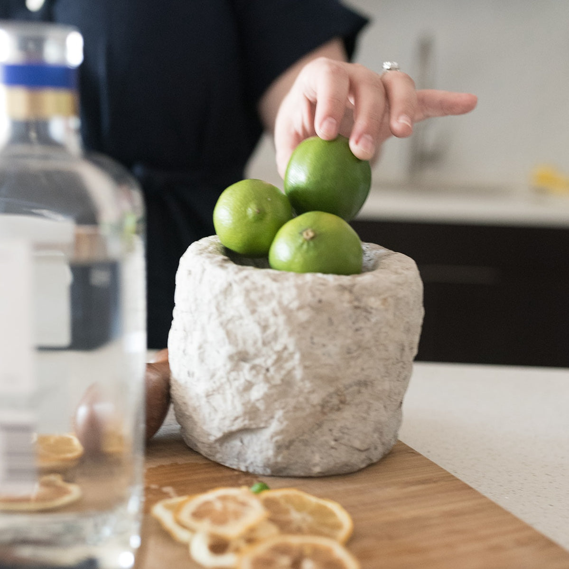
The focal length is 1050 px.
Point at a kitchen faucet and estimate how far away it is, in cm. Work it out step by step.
Location: (421, 132)
Endpoints: (419, 177), (426, 34)
Apparent size = sqrt((426 - 419)**2 + (177 - 34)**2) = 143 px
Actual size ~ 28.2 cm
Distance = focal length * actual size / apparent size = 1050 * 28.2 / 143 = 207.1 cm
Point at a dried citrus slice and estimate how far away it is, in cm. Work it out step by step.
Location: (306, 514)
Endpoints: (257, 497), (352, 528)
Apparent size = sqrt((352 - 257)**2 + (528 - 497)**2) = 100 px
Actual size ~ 5.7 cm
Distance = focal length * actual size / apparent size = 1050 * 5.7 / 100 = 59.9 cm
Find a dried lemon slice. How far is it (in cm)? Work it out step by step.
Location: (222, 511)
Endpoints: (175, 515), (266, 510)
Apparent size = sqrt((266 - 175)**2 + (515 - 510)**2) = 91 px
Actual size ~ 5.2 cm
Distance = focal length * actual size / apparent size = 1050 * 5.2 / 91 = 60.0 cm
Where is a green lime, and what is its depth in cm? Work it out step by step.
Location: (316, 245)
Endpoints: (271, 245), (360, 246)
Apparent size = sqrt((360 - 271)**2 + (246 - 245)**2) = 89 px
Actual size ~ 5.6 cm
Distance = focal length * actual size / apparent size = 1050 * 5.6 / 89 = 66.1 cm
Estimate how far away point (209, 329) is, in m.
0.663
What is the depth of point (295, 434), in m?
0.666
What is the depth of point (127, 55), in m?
1.039
